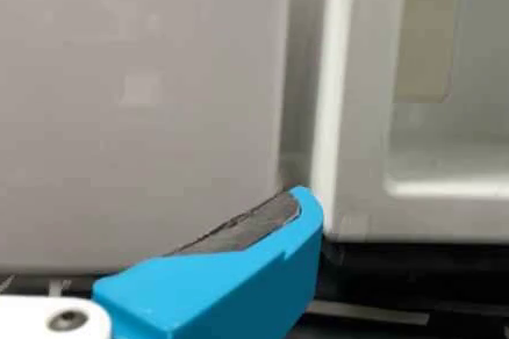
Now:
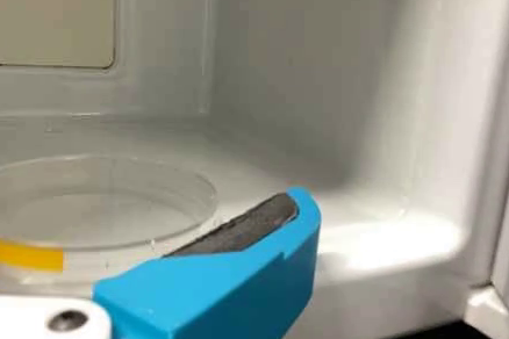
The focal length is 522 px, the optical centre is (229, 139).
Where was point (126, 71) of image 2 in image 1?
[453, 102]
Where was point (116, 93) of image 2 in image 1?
[445, 117]
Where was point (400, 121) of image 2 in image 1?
out of view
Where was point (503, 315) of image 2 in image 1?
out of view
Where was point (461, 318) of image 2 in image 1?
out of view
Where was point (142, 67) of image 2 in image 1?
[464, 100]
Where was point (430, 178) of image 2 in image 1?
out of view
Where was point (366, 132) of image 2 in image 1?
out of view
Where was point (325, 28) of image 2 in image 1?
out of view
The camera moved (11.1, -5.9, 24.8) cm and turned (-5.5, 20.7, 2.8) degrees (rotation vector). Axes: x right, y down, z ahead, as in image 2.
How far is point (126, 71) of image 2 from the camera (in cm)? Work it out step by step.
Match in image 1: (453, 102)
Lens distortion: small
With the camera's turn undone = (453, 102) rotated by (5.5, -20.7, -2.8) degrees = (250, 50)
Parallax in x = 250 − 126 = 124 px
Pixels from centre = 250 − 229 = 21 px
Depth = (focal length × move right − pixels from centre × move ahead) ÷ parallax = (522 × 11.1 − 21 × 24.8) ÷ 124 = (5794.2 − 520.8) ÷ 124 = 5273.4 ÷ 124 = 42.5 cm
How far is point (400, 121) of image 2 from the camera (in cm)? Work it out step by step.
Match in image 1: out of view, so can't triangulate
Estimated depth ≈ 26.3 cm
